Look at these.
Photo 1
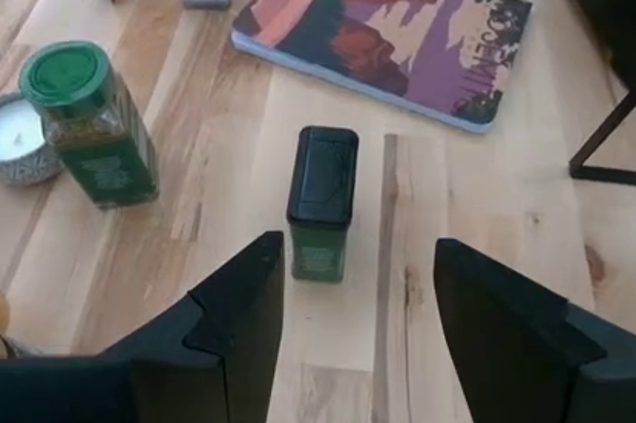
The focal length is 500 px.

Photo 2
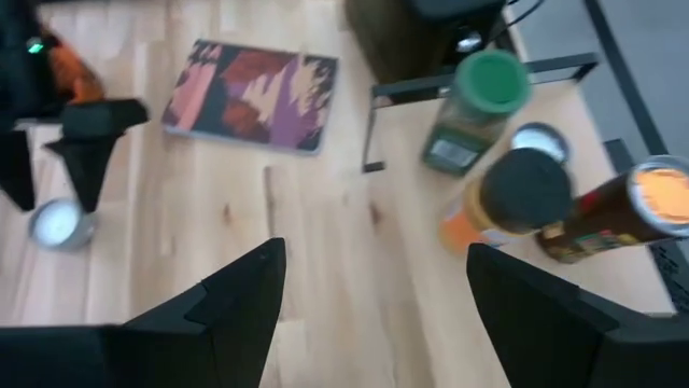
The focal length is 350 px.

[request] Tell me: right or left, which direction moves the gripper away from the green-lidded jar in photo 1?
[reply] right
